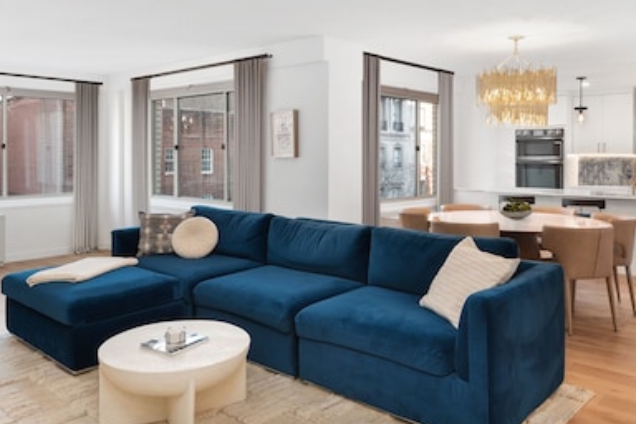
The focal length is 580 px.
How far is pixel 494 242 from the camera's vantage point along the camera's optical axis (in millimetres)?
3409

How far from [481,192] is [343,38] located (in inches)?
129

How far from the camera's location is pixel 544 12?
4.62m

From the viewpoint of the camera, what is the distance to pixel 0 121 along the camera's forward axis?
24.7 ft

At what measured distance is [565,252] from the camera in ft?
14.5

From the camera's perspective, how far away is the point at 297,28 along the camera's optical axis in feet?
17.4

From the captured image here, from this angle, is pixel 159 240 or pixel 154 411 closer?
pixel 154 411

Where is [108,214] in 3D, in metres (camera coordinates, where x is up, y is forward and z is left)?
(-0.03, 8.47, 3.05)

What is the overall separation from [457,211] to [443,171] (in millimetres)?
1930

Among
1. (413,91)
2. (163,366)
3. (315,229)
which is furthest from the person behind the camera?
(413,91)

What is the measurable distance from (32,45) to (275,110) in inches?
103

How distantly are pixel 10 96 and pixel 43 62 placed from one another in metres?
0.87

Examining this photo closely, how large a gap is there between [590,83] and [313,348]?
6.47 m

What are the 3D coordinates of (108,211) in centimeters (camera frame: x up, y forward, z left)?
(2, 847, 306)

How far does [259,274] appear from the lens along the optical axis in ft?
13.7

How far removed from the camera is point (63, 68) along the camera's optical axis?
25.1ft

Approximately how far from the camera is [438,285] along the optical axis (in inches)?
127

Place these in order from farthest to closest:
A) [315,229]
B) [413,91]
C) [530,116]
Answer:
[413,91], [530,116], [315,229]

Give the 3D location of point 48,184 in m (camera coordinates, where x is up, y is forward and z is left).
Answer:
(0.38, 8.03, 3.72)

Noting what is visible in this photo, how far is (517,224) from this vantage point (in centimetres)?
488

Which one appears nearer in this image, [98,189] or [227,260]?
[227,260]

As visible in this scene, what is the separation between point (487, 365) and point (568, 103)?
6672 mm

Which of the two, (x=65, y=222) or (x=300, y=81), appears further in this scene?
(x=65, y=222)
